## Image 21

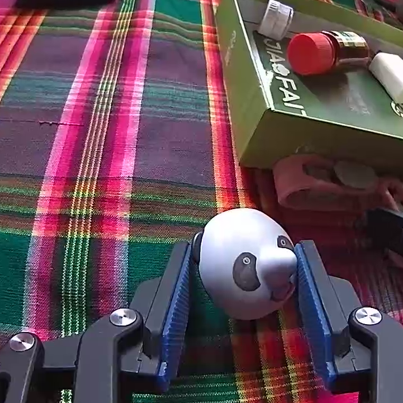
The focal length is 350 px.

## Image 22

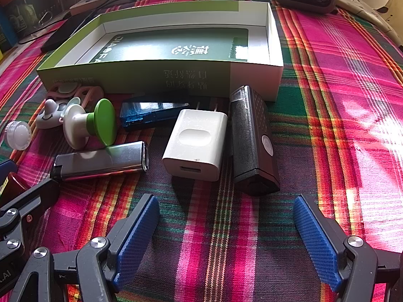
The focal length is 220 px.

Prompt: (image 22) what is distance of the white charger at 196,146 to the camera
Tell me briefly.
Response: The camera sees the white charger at 196,146 at a depth of 123 mm.

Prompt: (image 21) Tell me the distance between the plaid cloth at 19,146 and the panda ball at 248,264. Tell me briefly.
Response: Straight-line distance, the plaid cloth at 19,146 to the panda ball at 248,264: 112 mm.

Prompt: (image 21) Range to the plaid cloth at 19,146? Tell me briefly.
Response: Looking through the camera, the plaid cloth at 19,146 is about 131 mm away.

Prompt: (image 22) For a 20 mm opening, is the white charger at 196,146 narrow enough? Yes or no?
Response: No

